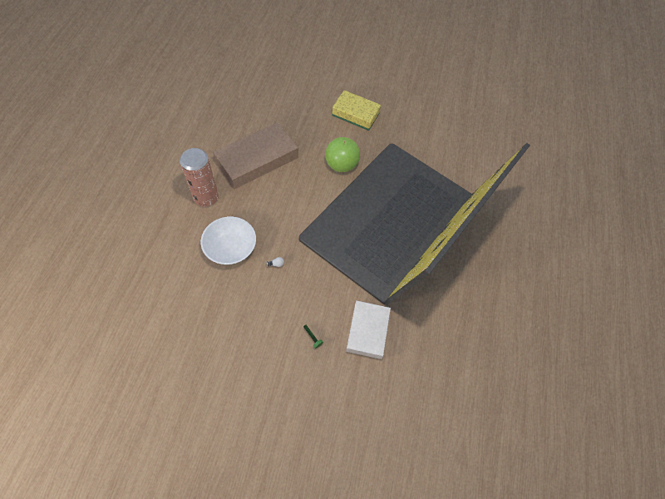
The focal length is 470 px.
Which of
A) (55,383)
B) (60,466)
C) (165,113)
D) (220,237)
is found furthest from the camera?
(165,113)

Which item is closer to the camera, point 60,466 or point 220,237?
point 60,466

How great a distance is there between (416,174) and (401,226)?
0.143m

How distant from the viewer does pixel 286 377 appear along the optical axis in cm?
83.3

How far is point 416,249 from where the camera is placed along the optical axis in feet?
3.130

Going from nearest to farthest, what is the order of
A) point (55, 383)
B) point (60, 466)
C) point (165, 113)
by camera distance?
point (60, 466), point (55, 383), point (165, 113)

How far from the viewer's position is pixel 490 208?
1027mm

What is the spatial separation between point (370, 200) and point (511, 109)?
473mm

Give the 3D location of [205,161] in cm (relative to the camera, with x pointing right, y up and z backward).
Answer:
(-23.9, 16.6, -88.0)

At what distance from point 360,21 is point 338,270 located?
76.9 centimetres

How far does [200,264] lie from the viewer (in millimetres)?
925

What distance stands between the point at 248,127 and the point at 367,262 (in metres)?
0.442

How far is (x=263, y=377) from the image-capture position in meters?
0.830

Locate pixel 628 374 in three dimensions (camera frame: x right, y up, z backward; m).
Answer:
(0.553, -0.233, -0.870)

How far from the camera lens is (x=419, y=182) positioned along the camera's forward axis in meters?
1.034

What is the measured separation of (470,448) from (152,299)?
2.075 feet

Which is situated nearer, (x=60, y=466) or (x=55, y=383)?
(x=60, y=466)

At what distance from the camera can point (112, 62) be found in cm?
116.8

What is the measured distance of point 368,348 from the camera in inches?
33.15

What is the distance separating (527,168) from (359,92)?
44.4 centimetres

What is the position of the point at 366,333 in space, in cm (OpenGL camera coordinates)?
(6.3, -15.5, -85.4)

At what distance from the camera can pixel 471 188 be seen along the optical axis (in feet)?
3.442
